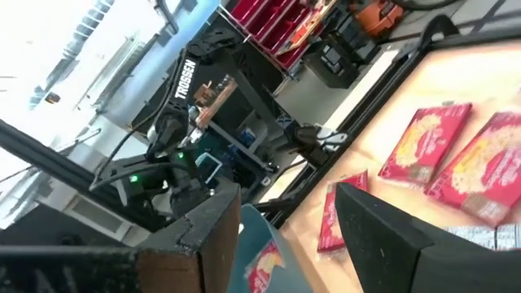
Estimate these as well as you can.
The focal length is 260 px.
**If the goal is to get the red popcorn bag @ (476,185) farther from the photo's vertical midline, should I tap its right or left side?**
left

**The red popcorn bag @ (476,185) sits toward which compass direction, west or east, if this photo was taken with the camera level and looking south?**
west

